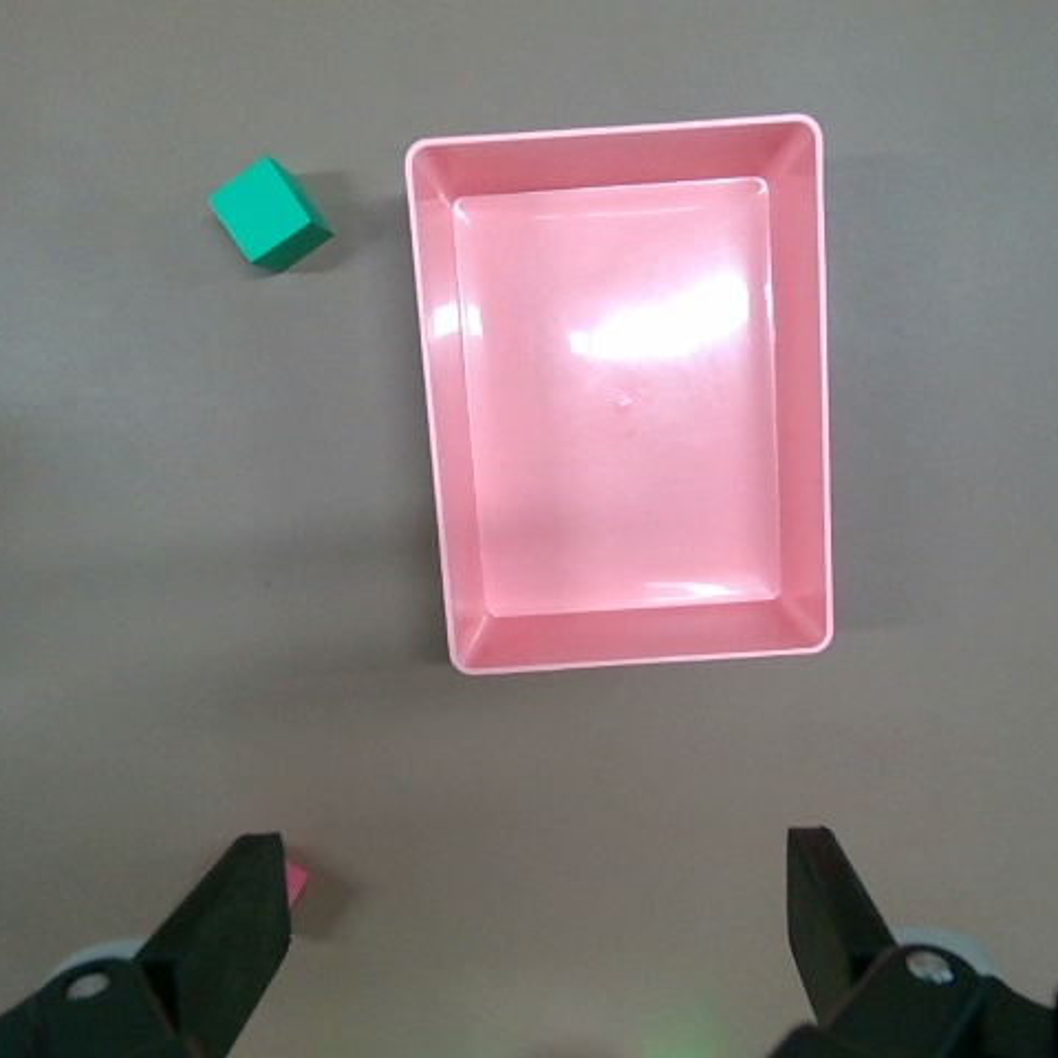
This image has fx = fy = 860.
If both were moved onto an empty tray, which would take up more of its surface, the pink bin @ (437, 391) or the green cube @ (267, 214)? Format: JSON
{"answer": "the pink bin"}
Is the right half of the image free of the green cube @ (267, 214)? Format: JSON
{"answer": "yes"}
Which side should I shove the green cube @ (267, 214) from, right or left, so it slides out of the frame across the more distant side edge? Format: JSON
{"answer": "left"}
